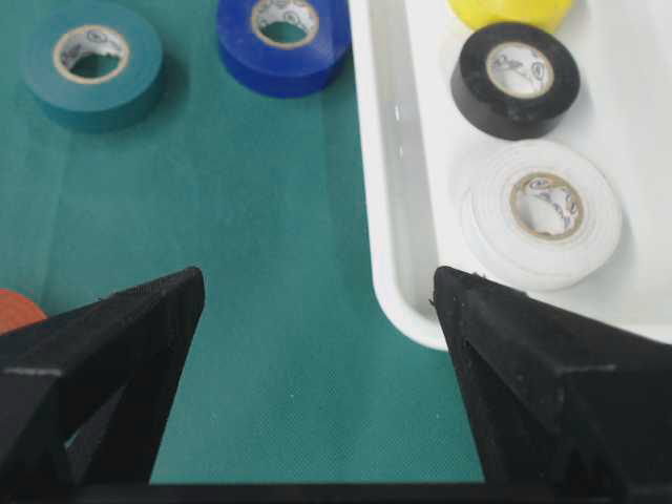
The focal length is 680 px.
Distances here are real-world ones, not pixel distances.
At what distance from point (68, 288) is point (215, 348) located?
72 mm

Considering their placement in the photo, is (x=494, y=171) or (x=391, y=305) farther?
(x=494, y=171)

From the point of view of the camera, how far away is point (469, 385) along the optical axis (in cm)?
13.1

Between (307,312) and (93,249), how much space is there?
0.103m

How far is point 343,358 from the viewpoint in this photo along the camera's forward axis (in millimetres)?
311

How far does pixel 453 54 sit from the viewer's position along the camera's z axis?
38.3 cm

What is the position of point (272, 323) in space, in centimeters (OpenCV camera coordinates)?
(-2.8, 2.8, 31.3)

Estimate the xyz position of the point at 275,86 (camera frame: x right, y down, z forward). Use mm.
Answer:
(-30, -91, 354)

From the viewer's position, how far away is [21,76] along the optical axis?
1.146 ft

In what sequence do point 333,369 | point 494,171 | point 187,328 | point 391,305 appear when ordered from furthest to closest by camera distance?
point 494,171, point 333,369, point 391,305, point 187,328

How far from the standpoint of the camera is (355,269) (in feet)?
1.078

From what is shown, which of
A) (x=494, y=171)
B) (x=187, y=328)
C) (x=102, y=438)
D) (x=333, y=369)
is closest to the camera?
(x=102, y=438)

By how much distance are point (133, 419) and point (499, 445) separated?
2.57 inches

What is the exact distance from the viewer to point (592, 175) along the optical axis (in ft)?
1.112

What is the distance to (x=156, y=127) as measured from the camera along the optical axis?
0.347 metres

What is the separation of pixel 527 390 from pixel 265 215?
0.246 metres

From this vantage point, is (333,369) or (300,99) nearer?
(333,369)

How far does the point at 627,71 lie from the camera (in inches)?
15.42

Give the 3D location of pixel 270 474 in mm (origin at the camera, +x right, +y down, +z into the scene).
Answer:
(-26, 89, 287)

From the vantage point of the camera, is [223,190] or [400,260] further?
[223,190]

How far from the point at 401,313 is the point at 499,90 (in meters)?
0.143

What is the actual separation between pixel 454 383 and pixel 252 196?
0.132 meters

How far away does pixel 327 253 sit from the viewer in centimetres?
33.0
